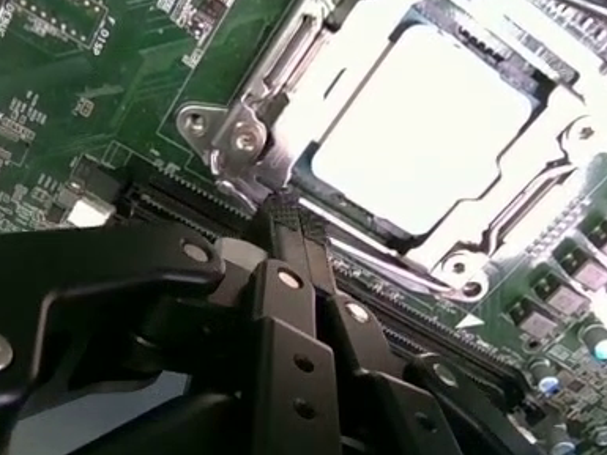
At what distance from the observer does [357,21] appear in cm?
14.5

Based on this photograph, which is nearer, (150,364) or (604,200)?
(150,364)

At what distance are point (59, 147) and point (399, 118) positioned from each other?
86 millimetres

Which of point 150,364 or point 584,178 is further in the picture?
point 584,178

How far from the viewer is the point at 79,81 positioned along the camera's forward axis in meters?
0.152

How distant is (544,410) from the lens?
0.656ft

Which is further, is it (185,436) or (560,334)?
(560,334)

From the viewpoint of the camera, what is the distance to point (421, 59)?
149 mm

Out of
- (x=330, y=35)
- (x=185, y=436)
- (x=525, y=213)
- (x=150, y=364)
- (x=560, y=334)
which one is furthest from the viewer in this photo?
(x=560, y=334)

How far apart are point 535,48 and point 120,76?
0.323ft

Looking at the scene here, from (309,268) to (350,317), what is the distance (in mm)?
16

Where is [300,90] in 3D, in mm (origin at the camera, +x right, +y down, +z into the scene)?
(-1, -32, 151)

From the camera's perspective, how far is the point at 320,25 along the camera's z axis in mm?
146

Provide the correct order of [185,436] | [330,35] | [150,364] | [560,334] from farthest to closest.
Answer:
[560,334], [330,35], [150,364], [185,436]

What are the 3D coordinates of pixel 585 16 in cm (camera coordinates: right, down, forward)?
(6.4, -4.8, 15.4)

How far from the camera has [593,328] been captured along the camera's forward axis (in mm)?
199

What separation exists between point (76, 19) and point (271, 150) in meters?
0.055

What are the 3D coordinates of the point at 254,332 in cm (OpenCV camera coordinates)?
(-0.8, 1.6, 9.6)

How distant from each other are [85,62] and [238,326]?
83 mm

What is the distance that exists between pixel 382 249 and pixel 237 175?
0.147ft

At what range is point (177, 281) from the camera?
10.2 cm

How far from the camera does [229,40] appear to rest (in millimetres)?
151

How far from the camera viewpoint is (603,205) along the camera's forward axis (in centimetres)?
18.0
